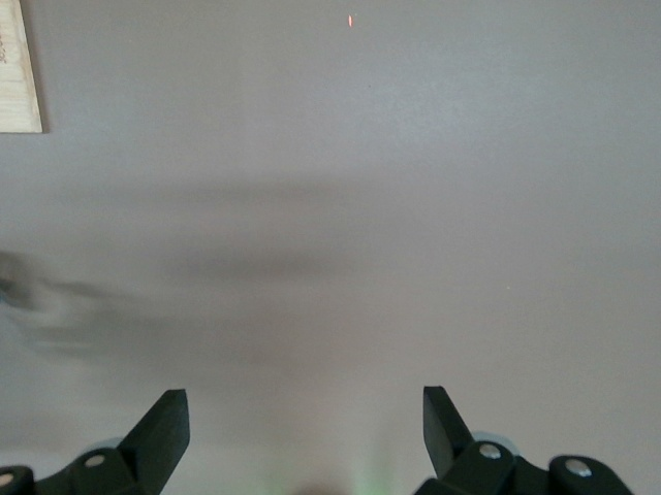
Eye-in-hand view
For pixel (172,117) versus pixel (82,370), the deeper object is pixel (82,370).
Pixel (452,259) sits 56 centimeters from the camera.
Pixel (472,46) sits 49 centimeters from the camera.
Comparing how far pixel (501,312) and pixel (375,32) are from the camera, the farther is pixel (501,312).
